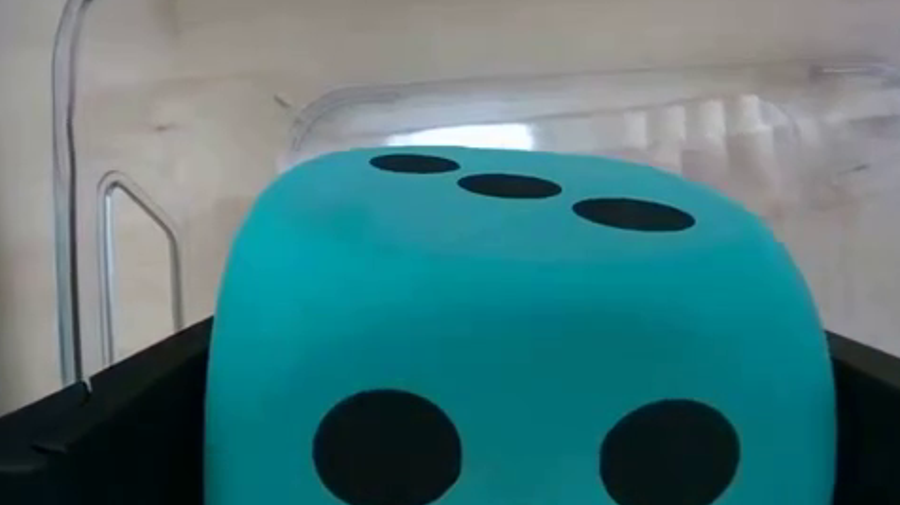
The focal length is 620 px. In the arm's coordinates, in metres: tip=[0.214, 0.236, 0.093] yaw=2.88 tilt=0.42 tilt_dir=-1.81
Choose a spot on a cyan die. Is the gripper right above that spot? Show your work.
Cyan die: at (519, 373)
Spot straight below the gripper: (501, 332)
Offset right in the image ~ -0.001 m
Offset up in the image ~ 0.001 m
Image right, in the arm's axes = (cos(yaw), sin(yaw)) = (cos(2.88), sin(2.88)) = (-0.966, 0.259)
Image up, in the arm's axes = (-sin(yaw), cos(yaw)) = (-0.259, -0.966)
Move = offset right * image right + offset up * image up = -0.001 * (-0.966, 0.259) + 0.001 * (-0.259, -0.966) = (0.001, -0.001) m
Goal = tip + move = (0.214, 0.236) + (0.001, -0.001) = (0.215, 0.235) m
Distance to move = sqrt(0.001**2 + (-0.001)**2) = 0.001 m
Lined up (within 0.02 m)? 0.001 < 0.02, so yes
